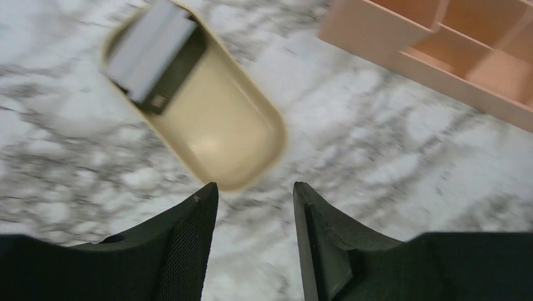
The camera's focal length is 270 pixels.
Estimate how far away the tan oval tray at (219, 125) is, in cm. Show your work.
Actual size ≈ 10.4 cm
Opposite edges: (163, 141), (241, 69)
Size in the image = √((241 - 163)² + (141 - 69)²) = 106 px
Depth = focal length · actual size / size in the image = 270 · 10.4 / 106 = 26.5 cm
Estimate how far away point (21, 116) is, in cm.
27.2
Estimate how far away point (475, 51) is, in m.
0.274
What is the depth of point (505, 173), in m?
0.338
